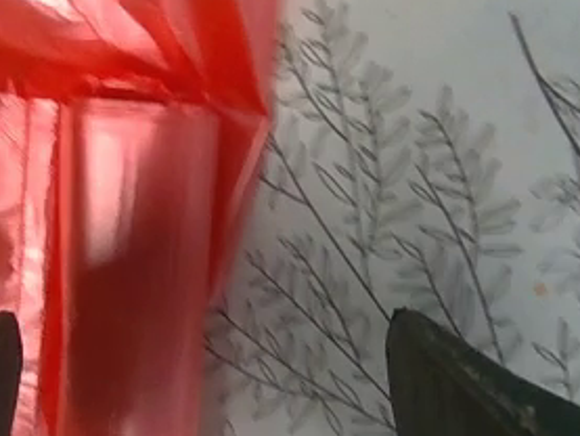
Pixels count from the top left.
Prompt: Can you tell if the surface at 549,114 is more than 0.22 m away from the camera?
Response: No

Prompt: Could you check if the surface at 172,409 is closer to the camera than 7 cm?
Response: No

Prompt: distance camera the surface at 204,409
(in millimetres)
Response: 175 mm

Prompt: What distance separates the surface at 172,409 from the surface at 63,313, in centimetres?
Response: 2.7 cm

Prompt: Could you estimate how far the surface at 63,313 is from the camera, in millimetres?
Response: 149 mm

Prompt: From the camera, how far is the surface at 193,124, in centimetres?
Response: 13.7 cm

